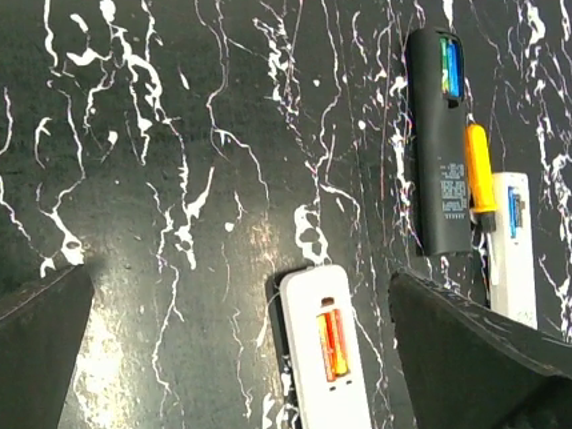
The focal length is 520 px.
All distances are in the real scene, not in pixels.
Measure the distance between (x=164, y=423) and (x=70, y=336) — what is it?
192 millimetres

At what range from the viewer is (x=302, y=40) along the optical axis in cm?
37.1

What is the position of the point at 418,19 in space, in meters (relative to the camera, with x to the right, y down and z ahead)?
(0.109, -0.162, 0.437)

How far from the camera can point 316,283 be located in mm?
342

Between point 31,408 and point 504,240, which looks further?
point 504,240

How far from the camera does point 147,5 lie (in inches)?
12.16

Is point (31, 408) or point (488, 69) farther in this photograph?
point (488, 69)

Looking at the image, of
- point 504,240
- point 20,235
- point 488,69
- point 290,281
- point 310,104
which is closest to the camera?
point 20,235

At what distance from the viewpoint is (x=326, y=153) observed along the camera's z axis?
0.376 m

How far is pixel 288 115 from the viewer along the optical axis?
36.0cm

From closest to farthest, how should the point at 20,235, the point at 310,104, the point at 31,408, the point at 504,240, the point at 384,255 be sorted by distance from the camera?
1. the point at 31,408
2. the point at 20,235
3. the point at 310,104
4. the point at 384,255
5. the point at 504,240

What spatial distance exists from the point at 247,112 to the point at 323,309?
0.138 m

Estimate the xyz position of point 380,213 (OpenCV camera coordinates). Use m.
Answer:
(0.071, -0.001, 0.400)

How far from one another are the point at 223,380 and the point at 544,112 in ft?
1.341

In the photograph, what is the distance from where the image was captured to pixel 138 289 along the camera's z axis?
11.63 inches

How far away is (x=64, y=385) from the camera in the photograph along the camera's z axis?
12.7 centimetres

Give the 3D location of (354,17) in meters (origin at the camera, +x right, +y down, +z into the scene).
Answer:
(0.051, -0.150, 0.399)

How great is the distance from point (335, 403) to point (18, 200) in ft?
0.758

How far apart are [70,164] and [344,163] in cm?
19.4

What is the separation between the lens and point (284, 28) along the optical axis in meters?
0.363

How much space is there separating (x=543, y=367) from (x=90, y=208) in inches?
9.90

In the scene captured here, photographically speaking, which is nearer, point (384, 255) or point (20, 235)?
point (20, 235)

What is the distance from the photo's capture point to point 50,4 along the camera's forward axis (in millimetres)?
278
